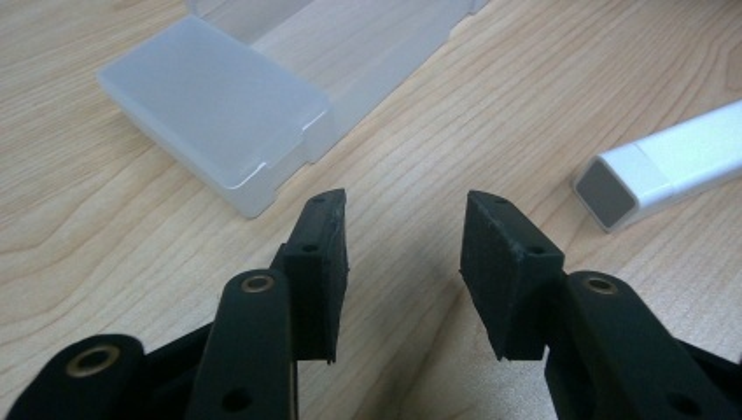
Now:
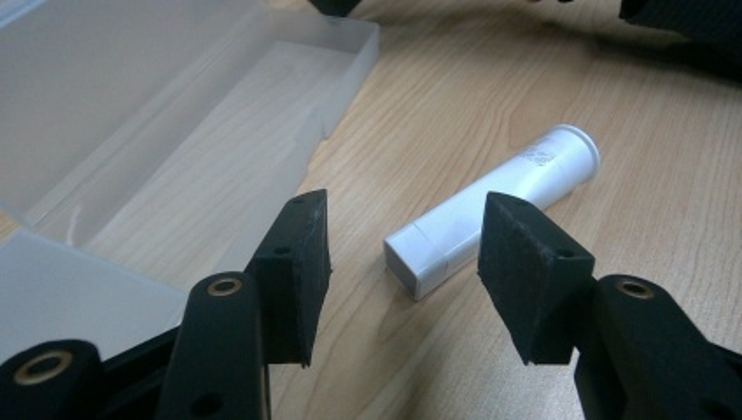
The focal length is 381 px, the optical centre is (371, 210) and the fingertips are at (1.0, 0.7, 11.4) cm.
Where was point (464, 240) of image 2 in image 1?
[699, 171]
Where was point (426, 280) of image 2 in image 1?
[646, 206]
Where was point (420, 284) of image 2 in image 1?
[638, 209]
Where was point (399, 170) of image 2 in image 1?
[589, 92]
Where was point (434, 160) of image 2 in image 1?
[631, 88]
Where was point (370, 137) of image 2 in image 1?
[553, 52]
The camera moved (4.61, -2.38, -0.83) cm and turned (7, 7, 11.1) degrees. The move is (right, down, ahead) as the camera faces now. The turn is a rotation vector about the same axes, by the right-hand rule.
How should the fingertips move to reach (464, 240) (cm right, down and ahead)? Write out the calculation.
Match in image 1: (699, 171)
Lens distortion: small
Without the rotation = (699, 171) rotated by (-7, -7, -11.1) degrees = (614, 167)
Shift in x = 614 − 464 = 150 px
Pixels from centre = 614 − 371 = 243 px
Depth = (focal length × move right − pixels from centre × move ahead) / shift = (381 × 4.61 − 243 × (-0.83)) / 150 = (1756.41 − (-201.69)) / 150 = 1958.1 / 150 = 13.1 cm
Right of the camera = (x − centre x) × depth / focal length = (464 − 371) × 13.1 / 381 = 3.2 cm
Down from the camera = (y − centre y) × depth / focal length = (240 − 210) × 13.1 / 381 = 1.0 cm
Offset = (right, down, depth) − fingertips = (3.2, 1.0, 13.1) − (1.0, 0.7, 11.4) = (2.2, 0.3, 1.7) cm
Between the fingers? no
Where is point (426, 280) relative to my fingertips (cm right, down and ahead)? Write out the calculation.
Match in image 1: (646, 206)
Lens distortion: small
Without the rotation = (646, 206) rotated by (-7, -7, -11.1) degrees = (579, 206)
Shift in x = 579 − 426 = 153 px
Pixels from centre = 579 − 371 = 208 px
Depth = (focal length × move right − pixels from centre × move ahead) / shift = (381 × 4.61 − 208 × (-0.83)) / 153 = (1756.41 − (-172.64)) / 153 = 1929.05 / 153 = 12.6 cm
Right of the camera = (x − centre x) × depth / focal length = (426 − 371) × 12.6 / 381 = 1.8 cm
Down from the camera = (y − centre y) × depth / focal length = (280 − 210) × 12.6 / 381 = 2.3 cm
Offset = (right, down, depth) − fingertips = (1.8, 2.3, 12.6) − (1.0, 0.7, 11.4) = (0.8, 1.6, 1.2) cm
Between the fingers? no
